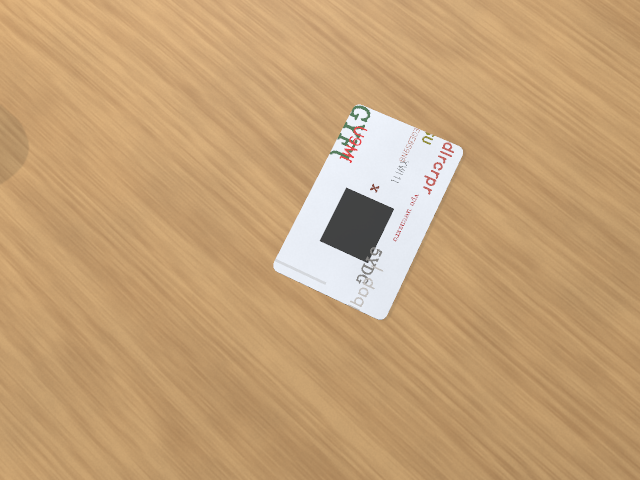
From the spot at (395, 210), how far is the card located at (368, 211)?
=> 12mm
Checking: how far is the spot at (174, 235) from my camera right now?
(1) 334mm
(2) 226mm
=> (1)
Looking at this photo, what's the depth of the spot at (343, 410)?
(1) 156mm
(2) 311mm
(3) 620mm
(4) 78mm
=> (2)
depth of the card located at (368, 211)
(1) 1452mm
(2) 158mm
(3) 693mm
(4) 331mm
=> (4)
